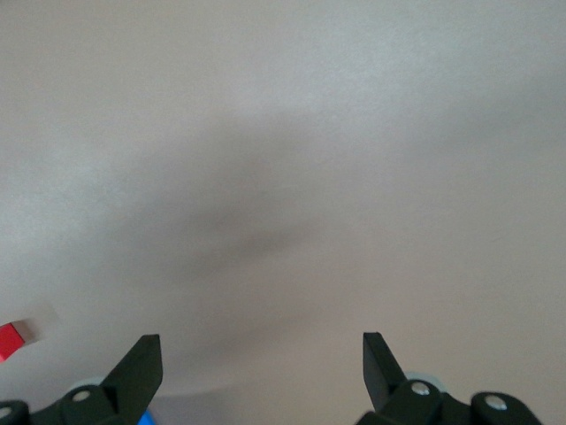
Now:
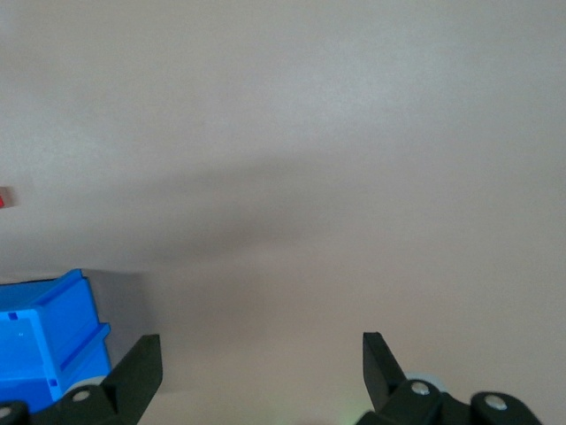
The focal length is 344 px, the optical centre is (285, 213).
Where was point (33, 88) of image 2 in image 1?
[27, 193]
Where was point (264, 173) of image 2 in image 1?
[357, 240]
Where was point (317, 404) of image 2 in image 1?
out of view
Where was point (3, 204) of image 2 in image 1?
[23, 342]
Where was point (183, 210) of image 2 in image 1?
[255, 307]
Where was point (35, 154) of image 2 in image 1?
[49, 275]
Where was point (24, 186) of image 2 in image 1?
[44, 316]
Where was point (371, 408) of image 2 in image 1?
on the gripper
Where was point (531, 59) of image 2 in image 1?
out of view
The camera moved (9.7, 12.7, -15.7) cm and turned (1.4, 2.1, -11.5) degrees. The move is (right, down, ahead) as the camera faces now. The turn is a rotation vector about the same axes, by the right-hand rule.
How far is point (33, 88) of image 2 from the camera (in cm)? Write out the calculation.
Same point in image 1: (27, 193)
Lens distortion: small
With the camera's turn undone = (27, 193) rotated by (-1.4, -2.1, 11.5) degrees = (16, 147)
Shift in y = 147 - 88 = 59 px
Pixels from centre = 147 - 213 = -66 px
Depth = (focal length * move down - pixels from centre * move ahead) / shift = (344 * 12.7 - (-66) * (-15.7)) / 59 = (4368.8 - 1036.2) / 59 = 3332.6 / 59 = 56.5 cm
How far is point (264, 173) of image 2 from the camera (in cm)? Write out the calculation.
Same point in image 1: (357, 240)
Lens distortion: small
With the camera's turn undone = (357, 240) rotated by (-1.4, -2.1, 11.5) degrees = (337, 261)
Shift in y = 261 - 173 = 88 px
Pixels from centre = 261 - 213 = 48 px
Depth = (focal length * move down - pixels from centre * move ahead) / shift = (344 * 12.7 - 48 * (-15.7)) / 88 = (4368.8 - (-753.6)) / 88 = 5122.4 / 88 = 58.2 cm
